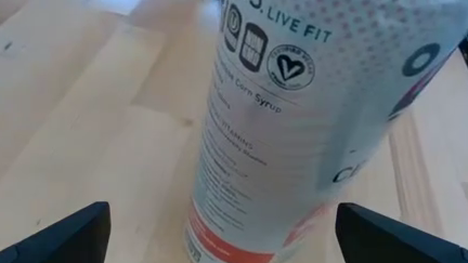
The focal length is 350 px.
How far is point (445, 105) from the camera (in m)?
0.295
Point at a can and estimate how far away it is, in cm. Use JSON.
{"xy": [343, 26], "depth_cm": 6.7}
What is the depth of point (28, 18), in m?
0.311
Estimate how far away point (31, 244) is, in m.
0.075
